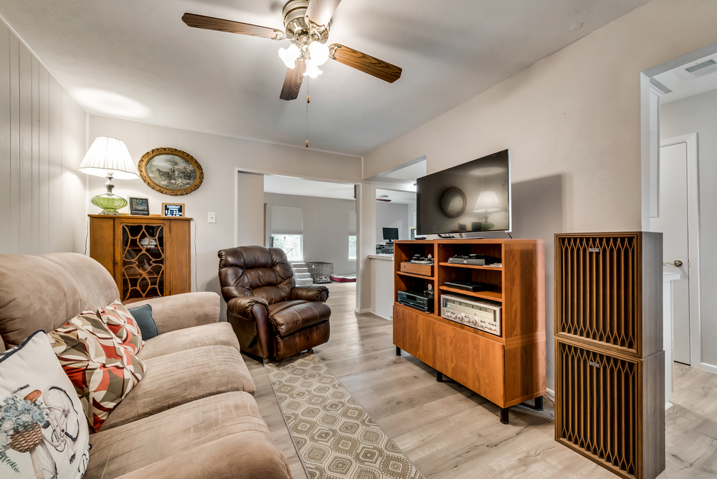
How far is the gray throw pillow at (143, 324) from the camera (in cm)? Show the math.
Endpoints: (139, 306), (148, 339)
Physical size ≈ 22.0 cm
Size in the image = sqrt((148 - 139)^2 + (339 - 306)^2) = 34 px
Focal length ≈ 300 px
Distance = focal length * physical size / size in the image = 300 * 22.0 / 34 = 194.1 cm
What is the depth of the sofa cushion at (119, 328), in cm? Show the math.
Endpoints: (98, 307), (136, 354)
Physical size ≈ 30.7 cm
Size in the image = sqrt((136 - 98)^2 + (354 - 307)^2) = 60 px
Distance = focal length * physical size / size in the image = 300 * 30.7 / 60 = 153.5 cm
